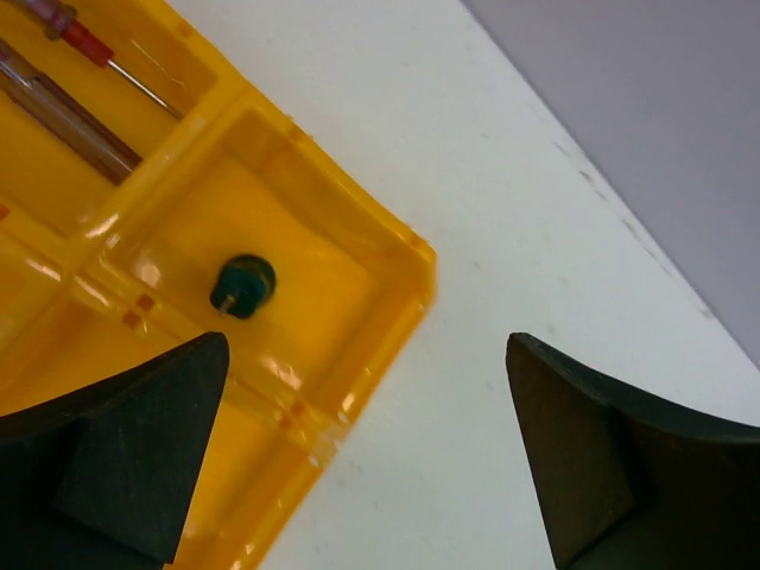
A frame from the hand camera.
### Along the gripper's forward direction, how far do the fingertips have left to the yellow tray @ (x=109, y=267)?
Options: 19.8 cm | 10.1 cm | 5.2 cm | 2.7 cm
5.2 cm

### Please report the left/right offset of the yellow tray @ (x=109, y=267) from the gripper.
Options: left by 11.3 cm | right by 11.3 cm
left by 11.3 cm

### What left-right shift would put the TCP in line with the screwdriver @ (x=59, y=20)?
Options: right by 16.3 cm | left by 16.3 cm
left by 16.3 cm

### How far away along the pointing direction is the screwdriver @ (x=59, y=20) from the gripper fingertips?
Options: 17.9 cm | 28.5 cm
17.9 cm

